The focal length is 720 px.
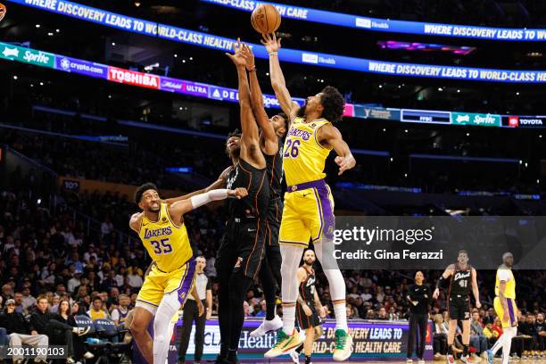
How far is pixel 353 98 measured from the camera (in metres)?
46.7

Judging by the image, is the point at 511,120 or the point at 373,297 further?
the point at 511,120

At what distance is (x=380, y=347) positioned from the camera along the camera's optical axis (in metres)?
18.6

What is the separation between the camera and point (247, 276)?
7.84 meters

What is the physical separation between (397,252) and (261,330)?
12650 mm

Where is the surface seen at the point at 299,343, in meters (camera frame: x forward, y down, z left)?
(8.11, 1.82, -0.30)

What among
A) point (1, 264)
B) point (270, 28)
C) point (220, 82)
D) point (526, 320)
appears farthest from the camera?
point (220, 82)

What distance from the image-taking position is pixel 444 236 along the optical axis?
2394 cm

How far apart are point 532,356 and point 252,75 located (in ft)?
59.5

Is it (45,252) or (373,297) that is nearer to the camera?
(45,252)

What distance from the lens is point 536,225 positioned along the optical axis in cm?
2758

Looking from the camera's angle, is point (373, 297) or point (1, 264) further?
point (373, 297)

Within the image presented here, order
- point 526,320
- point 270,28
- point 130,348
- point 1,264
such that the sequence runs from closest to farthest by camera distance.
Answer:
point 270,28 < point 130,348 < point 1,264 < point 526,320

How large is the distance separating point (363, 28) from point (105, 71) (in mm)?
17003

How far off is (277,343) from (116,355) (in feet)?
24.1

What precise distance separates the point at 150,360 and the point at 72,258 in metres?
11.3

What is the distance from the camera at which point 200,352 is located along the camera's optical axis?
1387 centimetres

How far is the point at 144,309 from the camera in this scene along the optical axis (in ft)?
29.1

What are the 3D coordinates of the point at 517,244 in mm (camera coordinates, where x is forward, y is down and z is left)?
(24188, 2113, -8228)

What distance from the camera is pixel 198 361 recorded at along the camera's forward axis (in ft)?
45.4

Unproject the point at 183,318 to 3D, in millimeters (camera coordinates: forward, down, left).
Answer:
(13727, 2611, 1710)

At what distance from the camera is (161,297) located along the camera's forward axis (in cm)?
895

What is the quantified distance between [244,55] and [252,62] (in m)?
0.11
